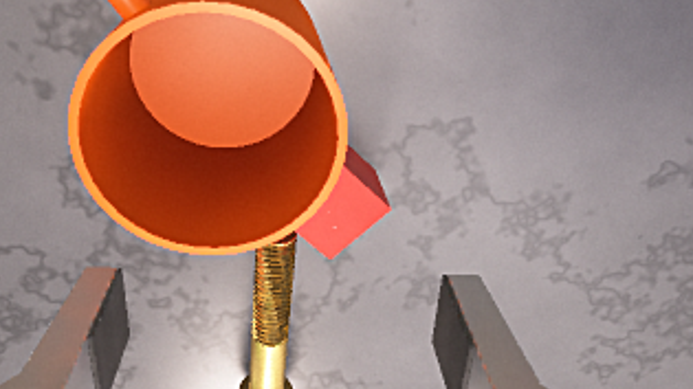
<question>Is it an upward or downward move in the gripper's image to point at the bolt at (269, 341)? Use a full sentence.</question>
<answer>In the wrist camera image, pointing straight at the bolt at (269, 341) requires the gripper to move down.</answer>
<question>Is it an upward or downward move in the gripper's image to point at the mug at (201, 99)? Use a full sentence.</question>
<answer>In the wrist camera image, pointing straight at the mug at (201, 99) requires the gripper to move up.</answer>
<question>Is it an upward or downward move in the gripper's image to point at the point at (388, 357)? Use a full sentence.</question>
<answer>In the wrist camera image, pointing straight at the point at (388, 357) requires the gripper to move down.</answer>
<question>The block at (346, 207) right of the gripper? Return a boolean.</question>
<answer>True</answer>
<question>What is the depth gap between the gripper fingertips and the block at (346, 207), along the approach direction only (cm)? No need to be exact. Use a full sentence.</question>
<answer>Along where the gripper points, the separation between its tips and the block at (346, 207) is 9 cm.</answer>
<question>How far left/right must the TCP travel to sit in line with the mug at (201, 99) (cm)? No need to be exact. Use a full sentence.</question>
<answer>I need to move sideways to line up with the mug at (201, 99), and the move is 4 cm left.</answer>
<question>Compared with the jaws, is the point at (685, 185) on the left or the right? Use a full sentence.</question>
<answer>For alignment with the point at (685, 185), the direction of travel is right.</answer>
